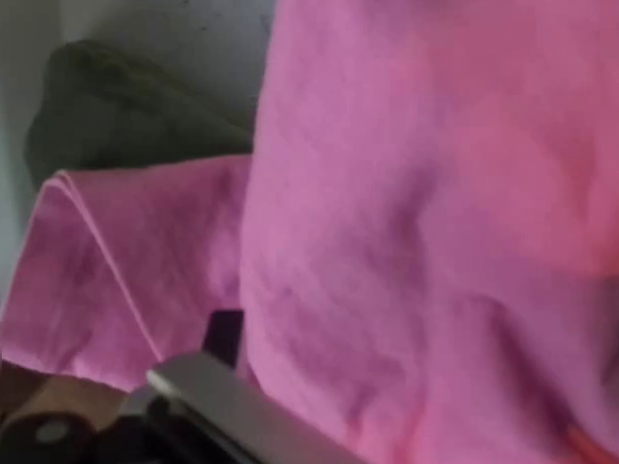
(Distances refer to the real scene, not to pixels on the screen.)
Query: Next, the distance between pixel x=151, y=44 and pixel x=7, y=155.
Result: Around 56 mm.
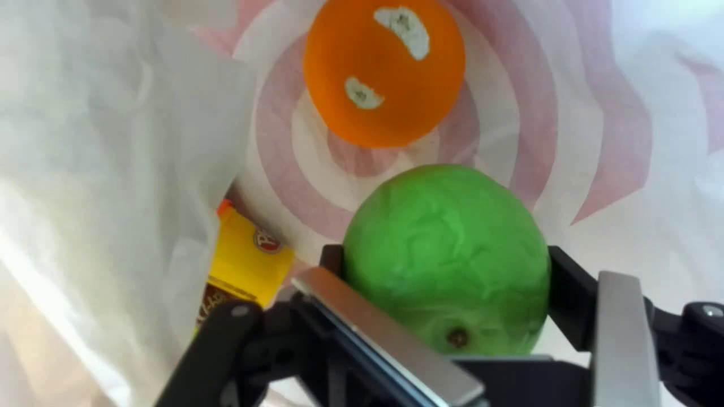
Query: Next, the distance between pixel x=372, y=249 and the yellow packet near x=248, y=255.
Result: Around 123 mm.
